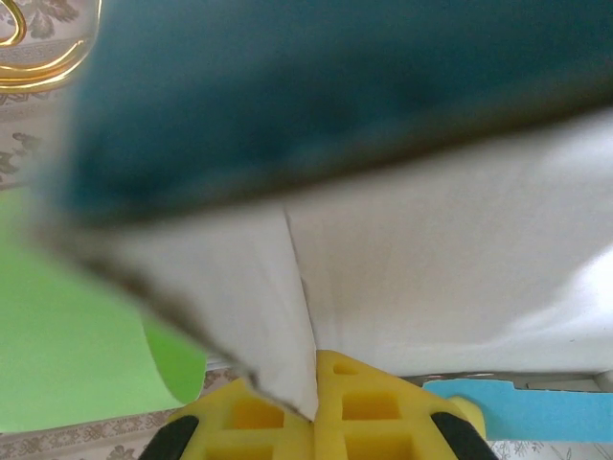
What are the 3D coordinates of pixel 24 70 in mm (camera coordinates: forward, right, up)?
(148, -114, 64)

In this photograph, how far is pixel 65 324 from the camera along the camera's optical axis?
3.63 inches

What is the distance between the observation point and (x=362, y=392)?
2.79 inches

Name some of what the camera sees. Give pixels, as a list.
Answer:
- paper box (383,86)

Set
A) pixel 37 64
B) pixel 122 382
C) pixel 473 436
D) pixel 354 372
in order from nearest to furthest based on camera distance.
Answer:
pixel 473 436
pixel 354 372
pixel 122 382
pixel 37 64

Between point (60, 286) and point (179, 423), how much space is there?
0.177ft

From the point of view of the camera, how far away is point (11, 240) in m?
0.098

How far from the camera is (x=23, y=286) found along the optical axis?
9.2cm

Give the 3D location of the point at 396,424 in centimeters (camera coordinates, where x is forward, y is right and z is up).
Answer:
(6.0, 1.4, -3.1)

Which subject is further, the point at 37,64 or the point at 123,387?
the point at 37,64

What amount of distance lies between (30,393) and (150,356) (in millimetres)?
34

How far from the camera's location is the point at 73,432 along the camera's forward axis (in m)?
0.822

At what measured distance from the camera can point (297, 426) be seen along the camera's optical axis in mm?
60

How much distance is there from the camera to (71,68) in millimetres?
150

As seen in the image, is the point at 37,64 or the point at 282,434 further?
the point at 37,64

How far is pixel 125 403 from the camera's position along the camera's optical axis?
107mm

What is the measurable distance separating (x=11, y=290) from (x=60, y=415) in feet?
0.133
